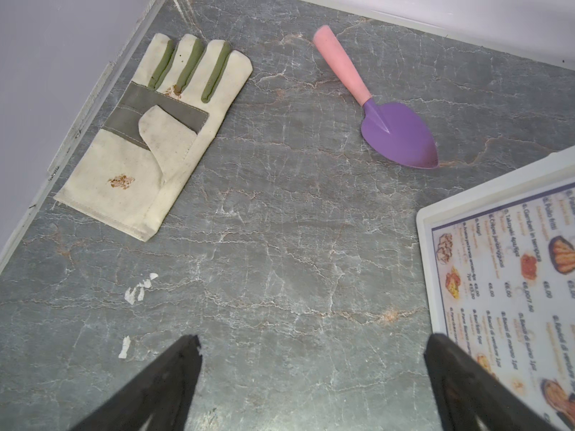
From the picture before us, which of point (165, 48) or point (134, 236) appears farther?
point (165, 48)

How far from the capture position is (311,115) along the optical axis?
310 mm

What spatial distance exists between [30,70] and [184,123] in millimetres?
191

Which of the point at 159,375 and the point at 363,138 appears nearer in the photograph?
the point at 159,375

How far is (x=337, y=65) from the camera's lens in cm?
29.7

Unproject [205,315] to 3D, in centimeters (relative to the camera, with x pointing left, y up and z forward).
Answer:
(8.5, -9.8, 26.3)

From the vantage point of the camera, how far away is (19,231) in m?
0.306

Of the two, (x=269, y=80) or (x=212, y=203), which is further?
(x=269, y=80)

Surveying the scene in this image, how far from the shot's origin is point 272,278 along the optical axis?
10.47 inches

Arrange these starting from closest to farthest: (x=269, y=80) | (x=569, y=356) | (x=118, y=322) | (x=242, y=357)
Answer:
1. (x=569, y=356)
2. (x=242, y=357)
3. (x=118, y=322)
4. (x=269, y=80)

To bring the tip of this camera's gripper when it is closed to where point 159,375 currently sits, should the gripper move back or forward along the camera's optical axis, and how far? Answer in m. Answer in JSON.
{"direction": "back", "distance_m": 0.019}

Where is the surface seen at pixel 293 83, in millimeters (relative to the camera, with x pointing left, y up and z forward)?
(-9, 166, 325)

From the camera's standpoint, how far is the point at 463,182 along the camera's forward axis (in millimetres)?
272

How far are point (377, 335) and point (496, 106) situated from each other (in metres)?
0.311

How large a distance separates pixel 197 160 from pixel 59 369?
242 millimetres

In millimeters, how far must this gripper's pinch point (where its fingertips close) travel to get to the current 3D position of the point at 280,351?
172

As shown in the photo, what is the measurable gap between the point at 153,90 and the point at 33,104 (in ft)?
0.482

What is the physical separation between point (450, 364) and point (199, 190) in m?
0.283

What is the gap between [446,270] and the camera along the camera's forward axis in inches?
8.73

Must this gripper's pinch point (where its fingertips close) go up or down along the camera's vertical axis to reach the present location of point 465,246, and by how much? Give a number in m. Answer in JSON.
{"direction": "up", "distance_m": 0.023}

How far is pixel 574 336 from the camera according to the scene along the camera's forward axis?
0.425 feet

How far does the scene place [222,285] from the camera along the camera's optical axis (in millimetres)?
269

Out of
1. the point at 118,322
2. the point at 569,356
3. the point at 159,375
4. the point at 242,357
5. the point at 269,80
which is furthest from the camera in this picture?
the point at 269,80

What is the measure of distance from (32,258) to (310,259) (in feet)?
1.020

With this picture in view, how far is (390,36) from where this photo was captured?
13.10 inches

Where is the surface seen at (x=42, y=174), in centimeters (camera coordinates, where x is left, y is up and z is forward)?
(30.1, 4.8, 32.5)

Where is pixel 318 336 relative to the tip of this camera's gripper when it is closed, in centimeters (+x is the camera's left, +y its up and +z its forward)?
(-2.5, -6.6, 15.2)
